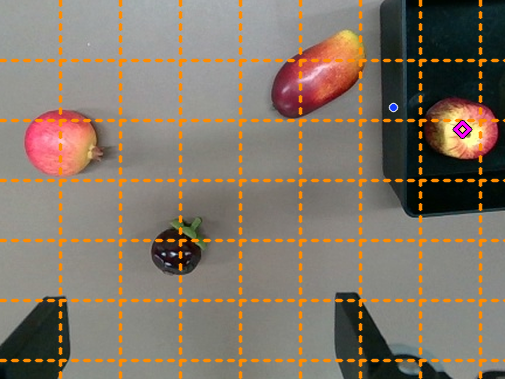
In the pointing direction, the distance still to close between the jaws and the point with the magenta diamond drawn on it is 0.333 meters.
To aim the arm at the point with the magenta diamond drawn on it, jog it 0.260 meters to the right and 0.038 meters up.
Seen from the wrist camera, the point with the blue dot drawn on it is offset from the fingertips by 0.188 meters to the right.
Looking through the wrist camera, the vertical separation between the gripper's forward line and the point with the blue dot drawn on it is 0.062 meters up.
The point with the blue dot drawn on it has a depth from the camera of 0.501 meters.
